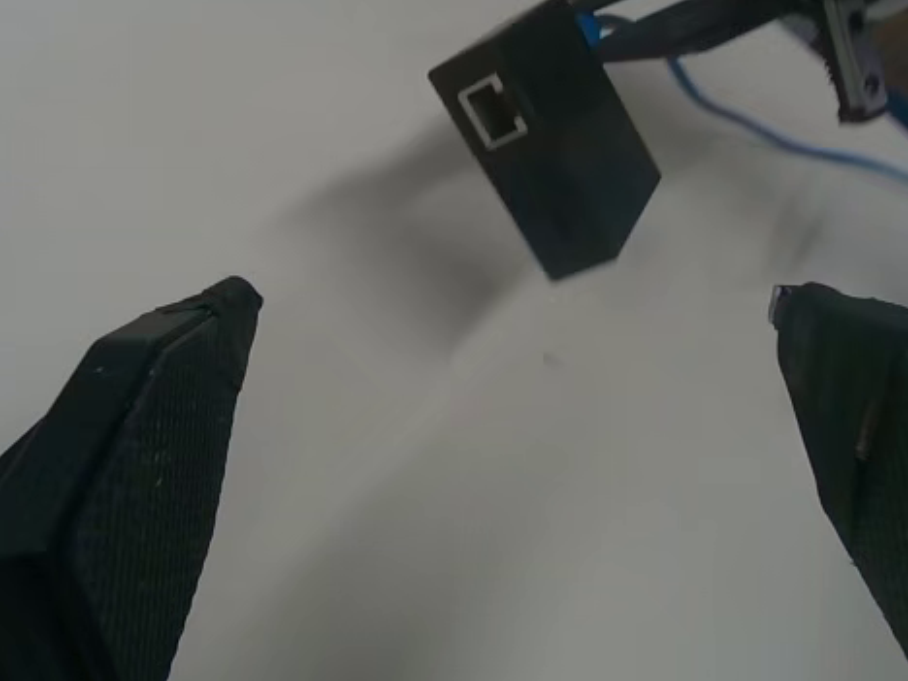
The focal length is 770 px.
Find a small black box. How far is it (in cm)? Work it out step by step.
Location: (530, 96)
Edge pixels: (493, 31), (620, 247)
Apparent size = sqrt((620 - 493)^2 + (247 - 31)^2) = 251 px
Real size ≈ 5.8 cm
Distance = focal length * real size / apparent size = 770 * 5.8 / 251 = 17.8 cm
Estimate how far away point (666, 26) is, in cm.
23.7
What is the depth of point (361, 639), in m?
0.138
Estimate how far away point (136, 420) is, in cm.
6.6
